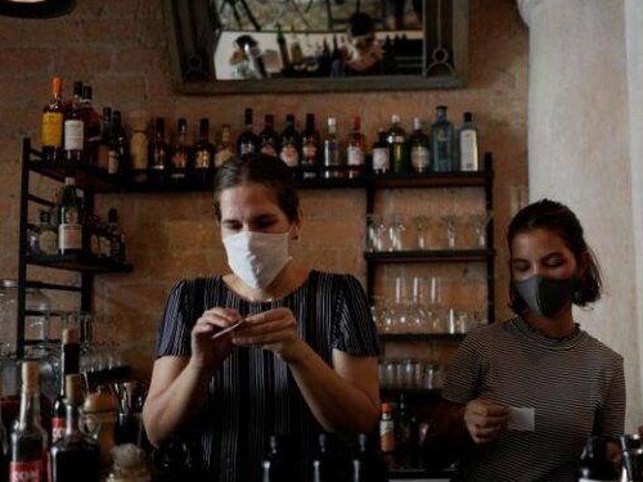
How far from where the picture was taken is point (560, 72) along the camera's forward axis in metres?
3.02

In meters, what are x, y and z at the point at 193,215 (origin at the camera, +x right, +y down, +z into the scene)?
(-0.59, -0.12, 3.60)

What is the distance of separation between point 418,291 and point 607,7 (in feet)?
4.60

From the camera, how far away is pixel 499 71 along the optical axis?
11.5 feet

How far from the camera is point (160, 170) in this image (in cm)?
348

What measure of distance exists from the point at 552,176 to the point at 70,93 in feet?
7.40

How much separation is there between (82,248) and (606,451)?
2.49m

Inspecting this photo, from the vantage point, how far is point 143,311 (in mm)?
3579

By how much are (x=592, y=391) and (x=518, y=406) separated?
0.17 metres

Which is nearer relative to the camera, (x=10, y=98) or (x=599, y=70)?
(x=599, y=70)

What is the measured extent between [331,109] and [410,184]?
0.53m

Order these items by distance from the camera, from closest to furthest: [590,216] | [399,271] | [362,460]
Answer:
[362,460], [590,216], [399,271]

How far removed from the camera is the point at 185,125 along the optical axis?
11.7 ft

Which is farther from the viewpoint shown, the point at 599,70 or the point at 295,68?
the point at 295,68

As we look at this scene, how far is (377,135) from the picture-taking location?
11.5ft

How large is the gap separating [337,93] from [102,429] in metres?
2.54

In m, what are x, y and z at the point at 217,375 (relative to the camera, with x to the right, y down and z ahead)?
(-0.20, 0.26, 1.52)

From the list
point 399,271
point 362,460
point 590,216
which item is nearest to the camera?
point 362,460

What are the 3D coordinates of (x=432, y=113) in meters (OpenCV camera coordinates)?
(0.51, -0.58, 3.50)

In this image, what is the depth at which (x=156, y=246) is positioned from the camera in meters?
3.60

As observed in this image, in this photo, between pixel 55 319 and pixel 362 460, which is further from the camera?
pixel 55 319

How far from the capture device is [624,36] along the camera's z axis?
9.65ft

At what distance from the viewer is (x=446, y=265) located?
3411 millimetres
